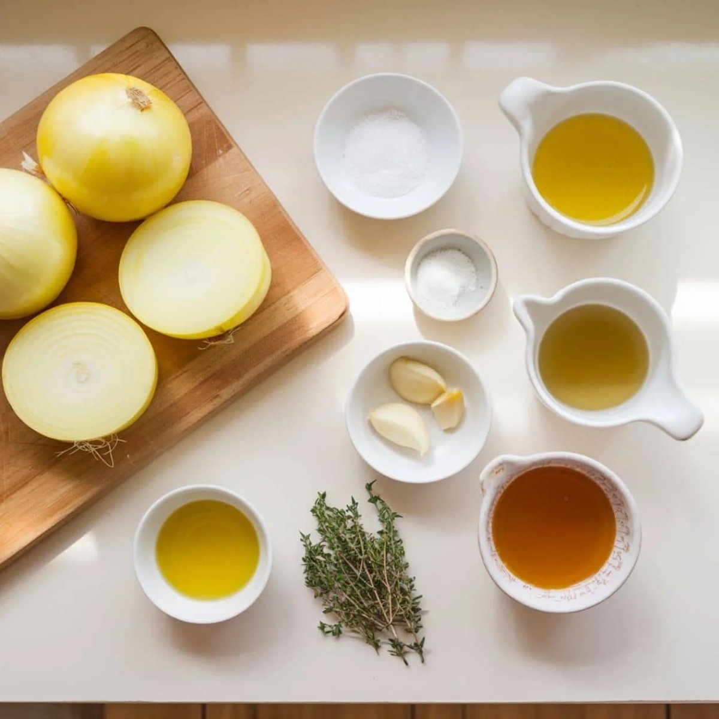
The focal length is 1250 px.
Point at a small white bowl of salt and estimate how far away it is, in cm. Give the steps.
Pixel: (387, 146)
Endpoints: (314, 147), (461, 144)
Apparent span = sqrt((461 - 314)^2 + (147 - 144)^2) = 147 px
True span: about 8.3 cm
Distance = focal length * true span / apparent span = 1250 * 8.3 / 147 = 70.6 cm
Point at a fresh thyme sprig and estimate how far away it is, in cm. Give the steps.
Pixel: (363, 578)
Endpoints: (323, 492), (405, 662)
Apparent span = sqrt((405 - 323)^2 + (662 - 492)^2) = 189 px
True span: about 10.4 cm
Distance = focal length * true span / apparent span = 1250 * 10.4 / 189 = 68.8 cm
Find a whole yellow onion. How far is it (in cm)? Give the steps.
Pixel: (114, 146)
Endpoints: (44, 111), (184, 180)
Apparent span = sqrt((184 - 44)^2 + (180 - 111)^2) = 156 px
True span: about 8.2 cm
Distance = focal length * true span / apparent span = 1250 * 8.2 / 156 = 65.7 cm
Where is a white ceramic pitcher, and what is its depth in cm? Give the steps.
Pixel: (661, 356)
Endpoints: (522, 295), (698, 428)
Apparent span = sqrt((698 - 522)^2 + (428 - 295)^2) = 221 px
True span: about 11.9 cm
Distance = focal length * true span / apparent span = 1250 * 11.9 / 221 = 67.3 cm
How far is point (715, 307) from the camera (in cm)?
71.1
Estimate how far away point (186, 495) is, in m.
0.680
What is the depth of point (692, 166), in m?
0.717
